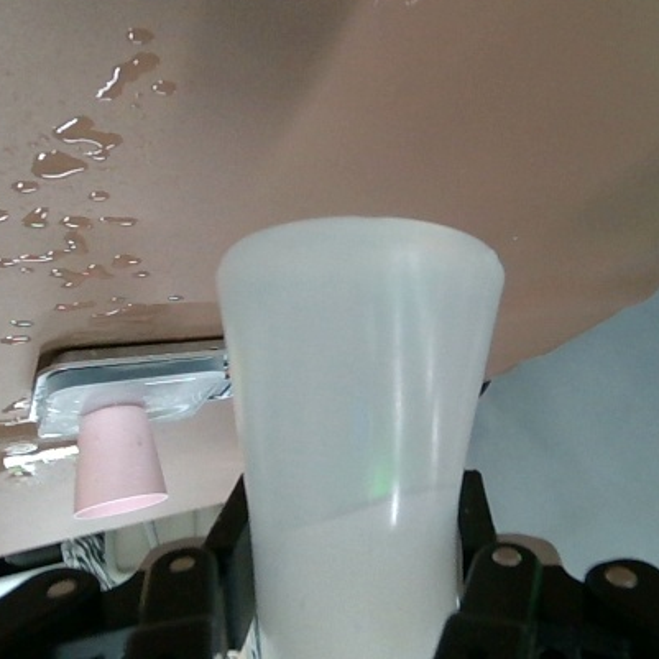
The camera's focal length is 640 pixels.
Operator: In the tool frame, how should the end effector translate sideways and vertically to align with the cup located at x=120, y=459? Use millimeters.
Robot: 225 mm left and 145 mm down
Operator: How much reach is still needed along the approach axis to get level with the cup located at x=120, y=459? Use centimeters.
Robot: 35.9 cm
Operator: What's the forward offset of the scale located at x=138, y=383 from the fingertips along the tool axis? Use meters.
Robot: 0.371 m
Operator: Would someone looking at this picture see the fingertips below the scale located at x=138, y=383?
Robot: yes
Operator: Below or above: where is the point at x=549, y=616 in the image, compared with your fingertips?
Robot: below
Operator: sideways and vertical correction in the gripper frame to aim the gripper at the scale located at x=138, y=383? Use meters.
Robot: 0.211 m left and 0.083 m down
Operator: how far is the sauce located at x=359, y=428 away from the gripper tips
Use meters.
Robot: 0.053 m
